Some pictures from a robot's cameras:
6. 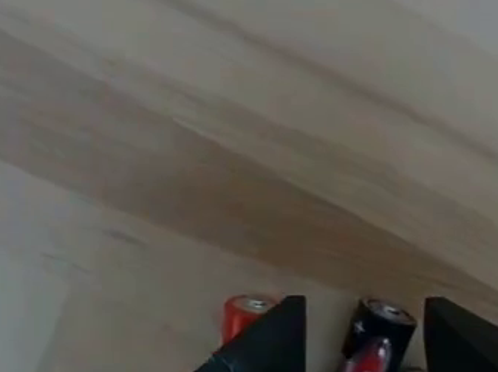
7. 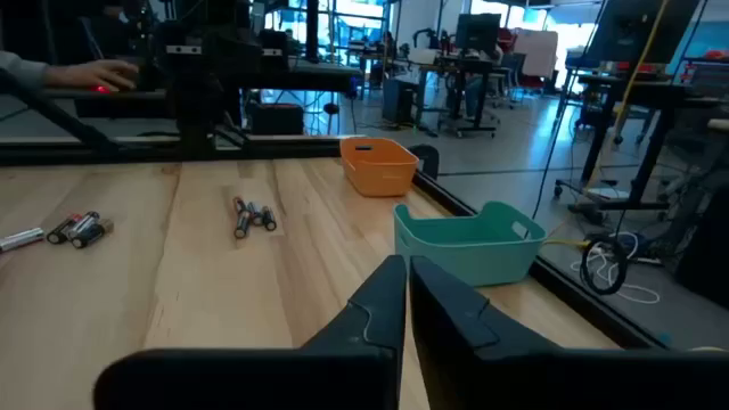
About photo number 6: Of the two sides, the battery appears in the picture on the right.
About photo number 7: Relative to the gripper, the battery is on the left.
